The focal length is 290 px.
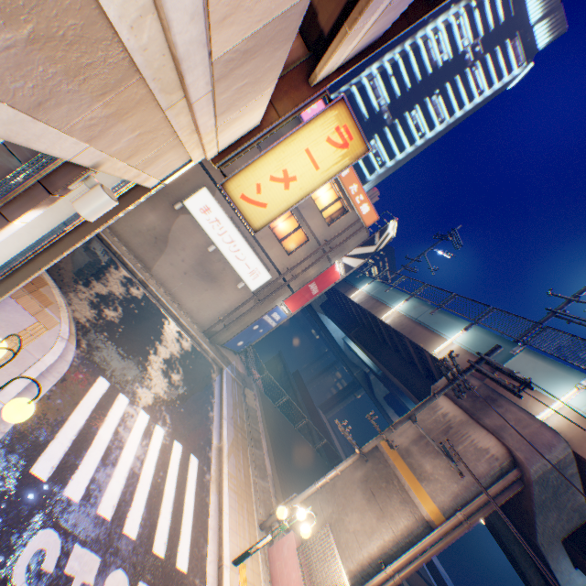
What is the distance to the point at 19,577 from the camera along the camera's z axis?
4.15 meters

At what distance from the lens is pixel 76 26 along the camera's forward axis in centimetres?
159

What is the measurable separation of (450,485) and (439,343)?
7.08 meters

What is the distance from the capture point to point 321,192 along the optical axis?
17.6 metres

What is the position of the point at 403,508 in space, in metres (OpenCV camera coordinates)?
(3.50, 6.85, 9.30)

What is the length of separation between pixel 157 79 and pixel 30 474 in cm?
656

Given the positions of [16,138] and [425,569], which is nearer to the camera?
[16,138]

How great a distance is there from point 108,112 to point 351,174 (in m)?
16.2

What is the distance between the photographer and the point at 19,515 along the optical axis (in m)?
4.59

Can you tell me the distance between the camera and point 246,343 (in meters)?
20.5

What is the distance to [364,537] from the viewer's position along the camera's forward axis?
30.5 feet

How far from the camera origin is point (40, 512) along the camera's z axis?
15.9ft

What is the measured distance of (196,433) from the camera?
33.9 ft

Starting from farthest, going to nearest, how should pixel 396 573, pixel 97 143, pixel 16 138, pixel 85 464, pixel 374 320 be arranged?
pixel 374 320, pixel 396 573, pixel 85 464, pixel 97 143, pixel 16 138

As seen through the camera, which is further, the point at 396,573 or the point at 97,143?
the point at 396,573

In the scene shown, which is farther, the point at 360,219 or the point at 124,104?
the point at 360,219

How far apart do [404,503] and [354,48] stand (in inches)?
483

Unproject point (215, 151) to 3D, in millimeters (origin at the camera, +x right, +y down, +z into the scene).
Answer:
(-1537, -2810, 5820)

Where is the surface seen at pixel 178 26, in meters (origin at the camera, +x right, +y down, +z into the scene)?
(-0.69, -1.60, 1.76)

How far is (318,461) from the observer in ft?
67.4

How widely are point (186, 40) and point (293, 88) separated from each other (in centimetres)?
512

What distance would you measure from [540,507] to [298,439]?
527 inches

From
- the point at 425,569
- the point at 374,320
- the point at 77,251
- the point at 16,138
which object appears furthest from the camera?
the point at 425,569
